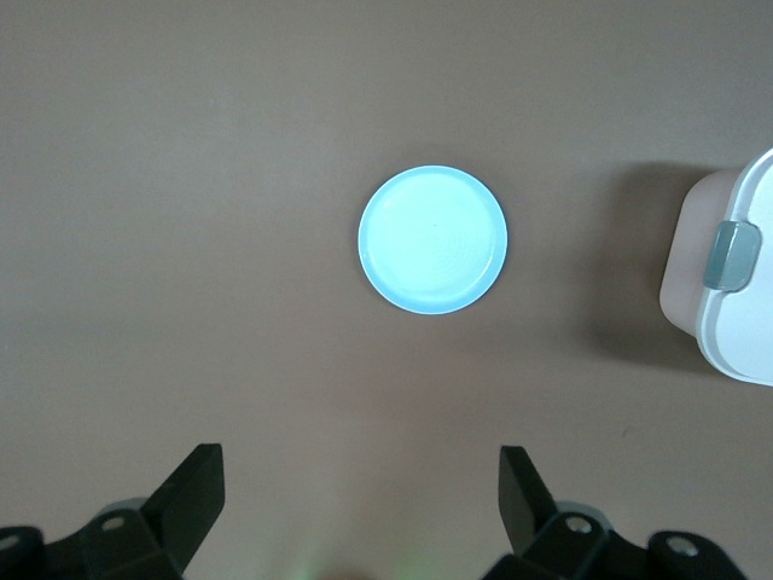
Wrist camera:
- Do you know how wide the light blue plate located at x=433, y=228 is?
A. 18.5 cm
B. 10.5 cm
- A. 18.5 cm
